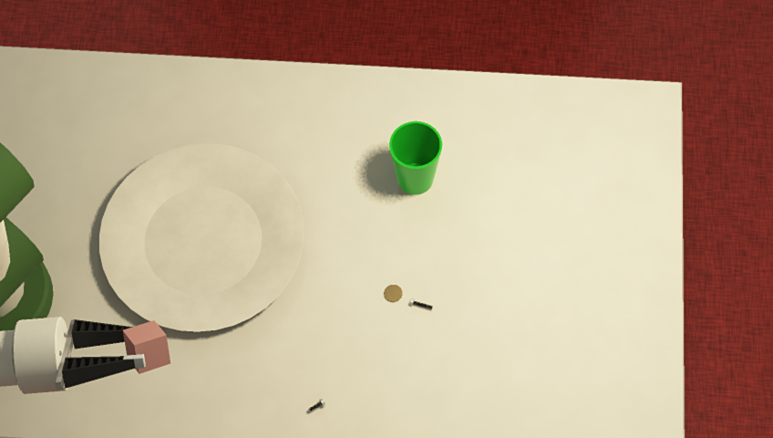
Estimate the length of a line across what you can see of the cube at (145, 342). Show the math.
Real span ≈ 4.5 cm
Endpoints: (140, 325), (154, 368)
Span in pixels = sqrt((154 - 140)^2 + (368 - 325)^2) = 45 px
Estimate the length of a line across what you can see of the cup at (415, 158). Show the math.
Real span ≈ 5.9 cm
Endpoints: (392, 158), (438, 158)
Span in pixels = 438 - 392 = 46 px
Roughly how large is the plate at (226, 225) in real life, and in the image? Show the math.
Real span ≈ 25.7 cm
Endpoints: (107, 279), (295, 195)
Span in pixels = sqrt((295 - 107)^2 + (279 - 195)^2) = 206 px
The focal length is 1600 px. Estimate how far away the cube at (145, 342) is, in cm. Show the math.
Depth = focal length * real span / span in pixels = 1600 * 4.5 / 45 = 160.0 cm
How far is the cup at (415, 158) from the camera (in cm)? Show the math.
Depth = focal length * real span / span in pixels = 1600 * 5.9 / 46 = 205.2 cm
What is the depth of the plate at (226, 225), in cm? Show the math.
Depth = focal length * real span / span in pixels = 1600 * 25.7 / 206 = 199.6 cm
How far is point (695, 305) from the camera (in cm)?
282.0
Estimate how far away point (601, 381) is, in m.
1.950
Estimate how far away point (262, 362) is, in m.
1.967
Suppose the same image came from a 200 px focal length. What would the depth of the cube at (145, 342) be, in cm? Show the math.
Depth = focal length * real span / span in pixels = 200 * 4.5 / 45 = 20.0 cm
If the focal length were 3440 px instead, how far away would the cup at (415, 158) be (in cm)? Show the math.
Depth = focal length * real span / span in pixels = 3440 * 5.9 / 46 = 441.2 cm
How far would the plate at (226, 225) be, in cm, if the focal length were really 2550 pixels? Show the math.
Depth = focal length * real span / span in pixels = 2550 * 25.7 / 206 = 318.1 cm
